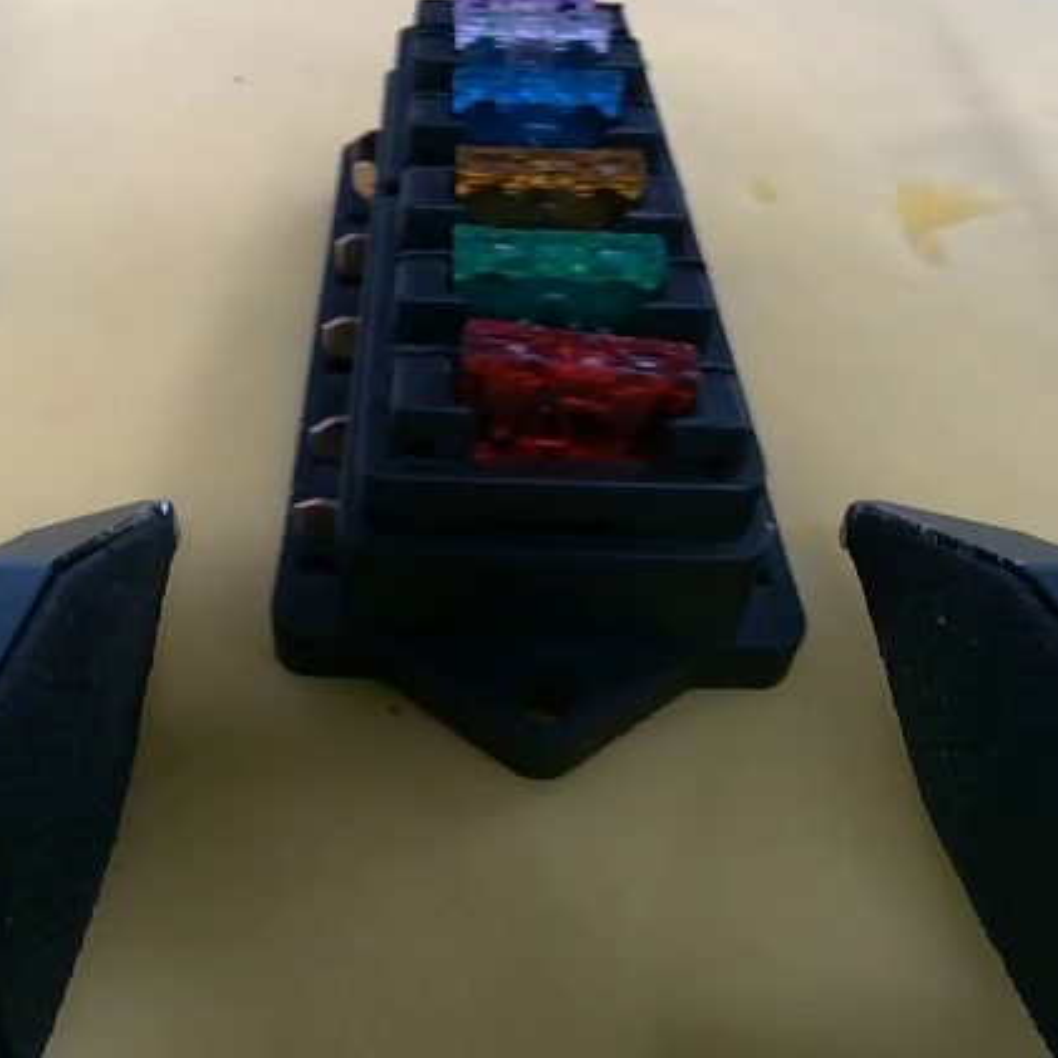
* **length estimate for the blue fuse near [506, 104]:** 2.1 centimeters
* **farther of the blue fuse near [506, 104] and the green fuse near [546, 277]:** The blue fuse
